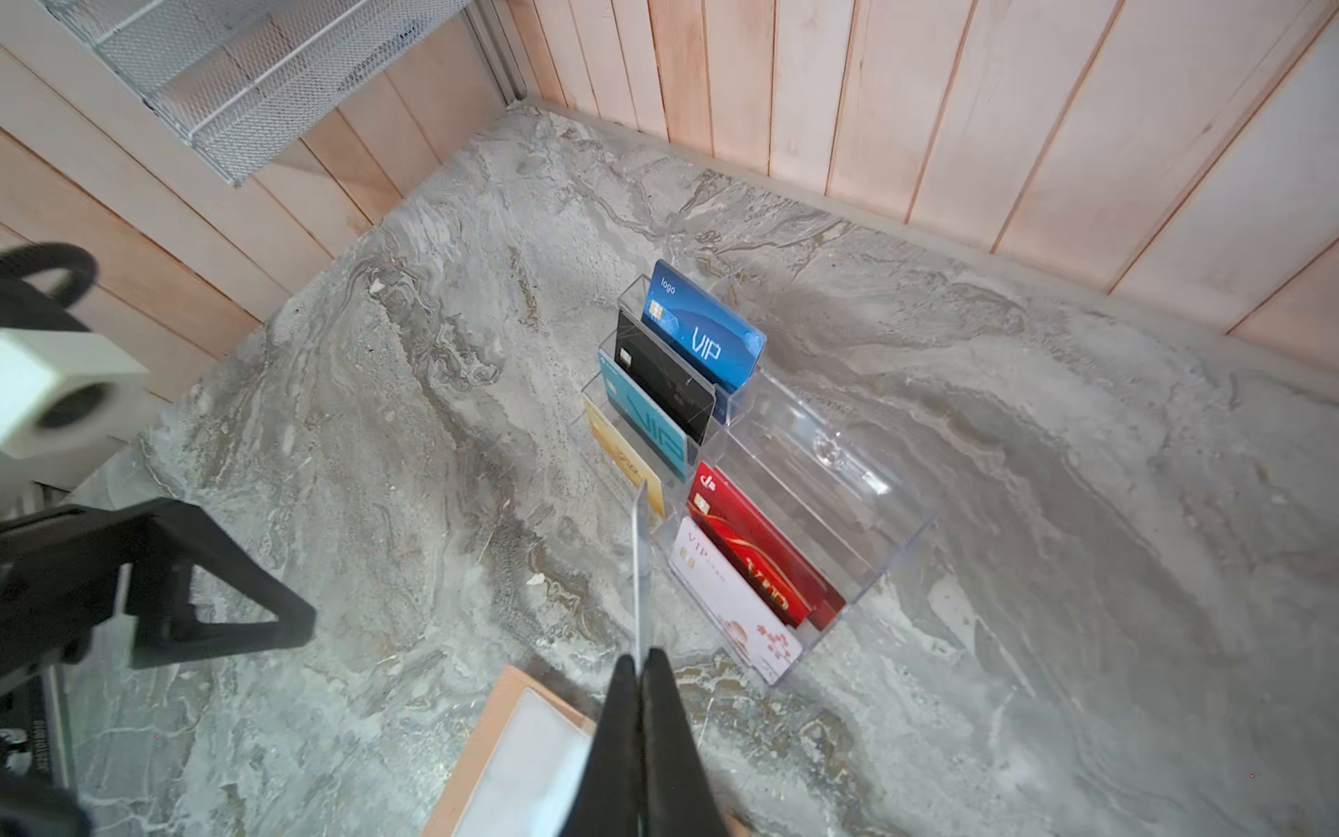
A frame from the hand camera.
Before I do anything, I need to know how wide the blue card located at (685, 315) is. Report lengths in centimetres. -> Something like 3.9 centimetres.
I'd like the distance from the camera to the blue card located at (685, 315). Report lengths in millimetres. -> Estimated at 271 millimetres.
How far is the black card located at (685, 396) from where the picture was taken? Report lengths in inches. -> Estimated at 10.5 inches.
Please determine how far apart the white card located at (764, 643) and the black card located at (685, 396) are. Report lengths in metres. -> roughly 0.130 metres
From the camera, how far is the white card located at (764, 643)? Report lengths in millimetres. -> Roughly 245 millimetres.
